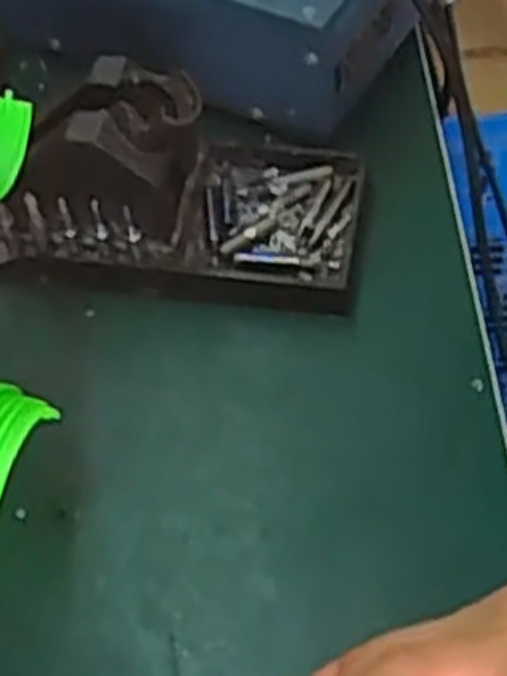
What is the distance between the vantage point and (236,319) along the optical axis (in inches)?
17.52

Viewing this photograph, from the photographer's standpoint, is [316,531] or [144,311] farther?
[144,311]

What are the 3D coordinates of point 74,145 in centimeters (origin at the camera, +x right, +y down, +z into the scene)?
(-6.4, -6.9, 41.3)

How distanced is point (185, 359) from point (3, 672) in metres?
0.13

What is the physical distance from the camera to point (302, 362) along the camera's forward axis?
17.04 inches

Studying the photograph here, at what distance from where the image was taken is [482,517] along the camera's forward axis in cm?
38.8

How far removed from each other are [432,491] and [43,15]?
0.28m

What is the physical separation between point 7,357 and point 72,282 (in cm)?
4.0

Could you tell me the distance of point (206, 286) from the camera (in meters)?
0.44

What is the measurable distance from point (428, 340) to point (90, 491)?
0.448 ft

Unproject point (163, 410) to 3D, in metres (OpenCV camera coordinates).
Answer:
(-0.033, 0.027, 0.425)

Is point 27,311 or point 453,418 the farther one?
point 27,311

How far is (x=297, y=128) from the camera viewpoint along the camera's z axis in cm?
49.0

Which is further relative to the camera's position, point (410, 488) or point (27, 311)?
point (27, 311)

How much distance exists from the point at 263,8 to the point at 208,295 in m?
0.12

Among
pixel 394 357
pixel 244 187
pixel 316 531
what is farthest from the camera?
pixel 244 187

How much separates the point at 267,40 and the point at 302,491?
0.18 meters

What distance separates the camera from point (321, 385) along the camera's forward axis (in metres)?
0.43

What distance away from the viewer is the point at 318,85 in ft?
1.53

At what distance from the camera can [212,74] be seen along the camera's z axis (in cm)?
49.5

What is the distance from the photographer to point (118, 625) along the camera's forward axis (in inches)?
14.70

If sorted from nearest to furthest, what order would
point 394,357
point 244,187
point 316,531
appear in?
point 316,531, point 394,357, point 244,187

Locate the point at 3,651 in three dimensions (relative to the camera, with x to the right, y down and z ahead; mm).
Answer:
(-79, 99, 369)
